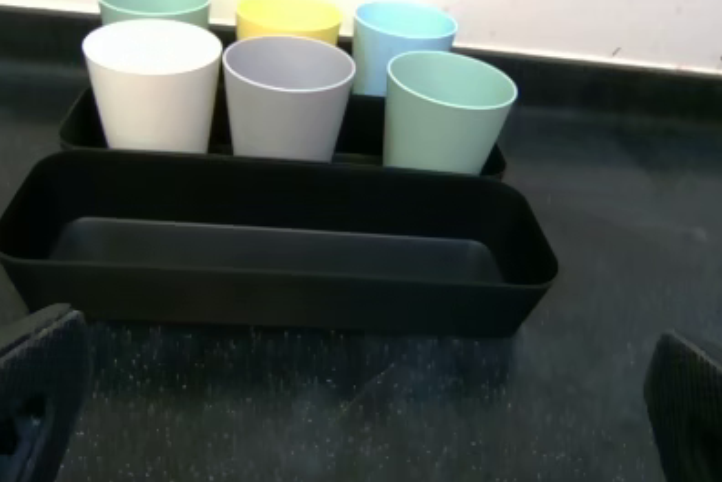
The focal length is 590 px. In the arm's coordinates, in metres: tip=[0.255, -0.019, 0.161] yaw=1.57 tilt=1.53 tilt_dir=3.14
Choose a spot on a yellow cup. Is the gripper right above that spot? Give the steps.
Yellow cup: at (307, 15)
Spot straight below the gripper: below the picture
Error right in the picture ≈ -0.040 m
Error up in the picture ≈ 0.358 m
Picture right, in the arm's axes = (cos(yaw), sin(yaw)) = (cos(1.57), sin(1.57)) = (0.001, 1.000)
Picture up, in the arm's axes = (-sin(yaw), cos(yaw)) = (-1.000, 0.001)
Move = error right × picture right + error up × picture up = -0.040 × (0.001, 1.000) + 0.358 × (-1.000, 0.001) = (-0.358, -0.040) m
New position = tip + move = (0.255, -0.019) + (-0.358, -0.040) = (-0.103, -0.059) m
Distance to move = √((-0.358)² + (-0.040)²) = 0.360 m
Lined up (within 0.02 m)? 0.360 ≥ 0.02, so no
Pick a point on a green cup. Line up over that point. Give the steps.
Green cup: at (433, 136)
Spot straight below the gripper: below the picture
Error right in the picture ≈ 0.046 m
Error up in the picture ≈ 0.234 m
Picture right, in the arm's axes = (cos(yaw), sin(yaw)) = (cos(1.57), sin(1.57)) = (0.001, 1.000)
Picture up, in the arm's axes = (-sin(yaw), cos(yaw)) = (-1.000, 0.001)
Move = error right × picture right + error up × picture up = 0.046 × (0.001, 1.000) + 0.234 × (-1.000, 0.001) = (-0.234, 0.046) m
New position = tip + move = (0.255, -0.019) + (-0.234, 0.046) = (0.021, 0.027) m
Distance to move = √((-0.234)² + 0.046²) = 0.238 m
Lined up already (within 0.02 m)? 0.238 ≥ 0.02, so no
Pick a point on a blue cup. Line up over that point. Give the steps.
Blue cup: at (389, 37)
Spot straight below the gripper: below the picture
Error right in the picture ≈ 0.018 m
Error up in the picture ≈ 0.324 m
Picture right, in the arm's axes = (cos(yaw), sin(yaw)) = (cos(1.57), sin(1.57)) = (0.001, 1.000)
Picture up, in the arm's axes = (-sin(yaw), cos(yaw)) = (-1.000, 0.001)
Move = error right × picture right + error up × picture up = 0.018 × (0.001, 1.000) + 0.324 × (-1.000, 0.001) = (-0.324, 0.018) m
New position = tip + move = (0.255, -0.019) + (-0.324, 0.018) = (-0.069, -0.001) m
Distance to move = √((-0.324)² + 0.018²) = 0.324 m
Lined up already (within 0.02 m)? 0.324 ≥ 0.02, so no
